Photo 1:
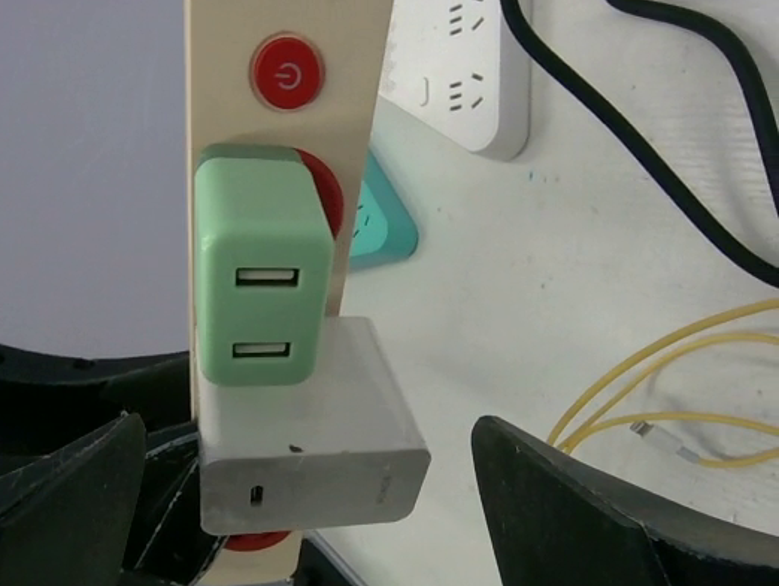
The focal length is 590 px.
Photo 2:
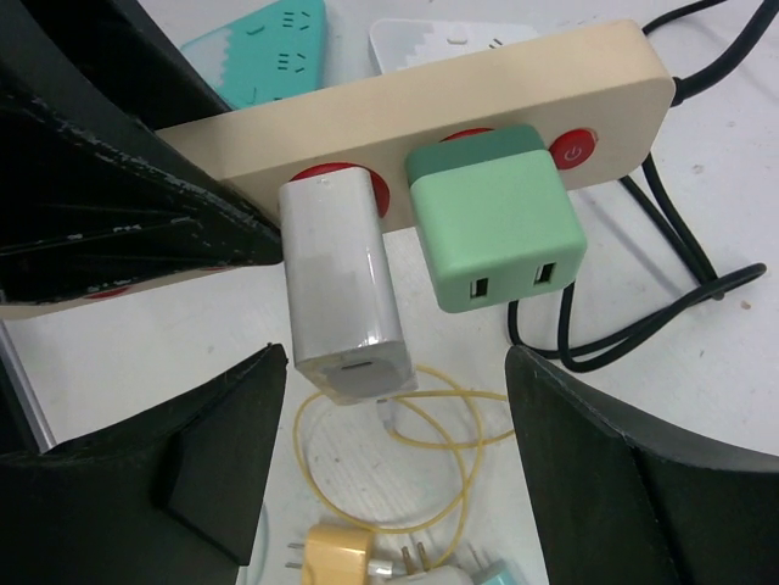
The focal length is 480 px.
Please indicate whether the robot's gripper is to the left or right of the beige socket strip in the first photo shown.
right

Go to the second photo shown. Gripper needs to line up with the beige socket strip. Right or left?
right

